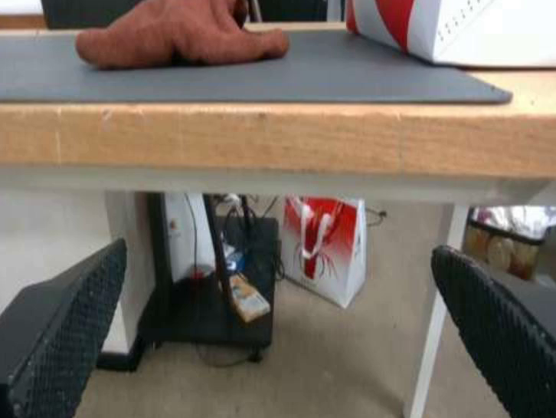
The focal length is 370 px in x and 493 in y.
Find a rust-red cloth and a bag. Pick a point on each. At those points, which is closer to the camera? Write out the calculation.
Rust-red cloth: at (195, 26), depth ≈ 25.9 cm
Bag: at (322, 235), depth ≈ 139.9 cm
Comparison: 25.9 < 139.9
Closer to the camera: rust-red cloth
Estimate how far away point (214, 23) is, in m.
0.288
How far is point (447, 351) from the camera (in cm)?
122.6
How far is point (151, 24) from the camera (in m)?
0.255
